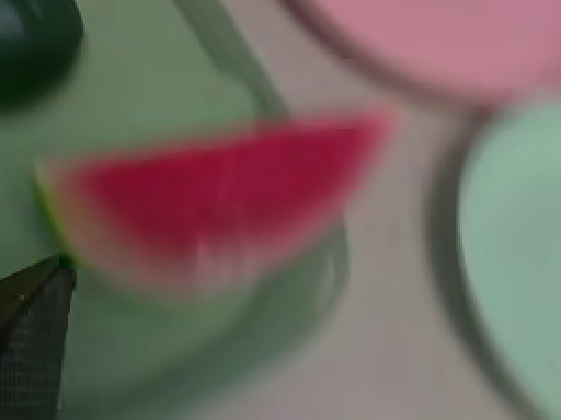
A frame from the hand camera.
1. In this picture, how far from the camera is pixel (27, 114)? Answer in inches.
The depth is 13.0 in.
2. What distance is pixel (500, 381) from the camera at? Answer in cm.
About 33.5 cm from the camera.
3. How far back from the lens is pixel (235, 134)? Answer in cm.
I'd estimate 34.8 cm.
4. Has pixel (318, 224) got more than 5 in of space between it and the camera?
yes
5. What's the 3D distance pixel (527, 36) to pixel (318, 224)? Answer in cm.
Around 16.7 cm, point to point.
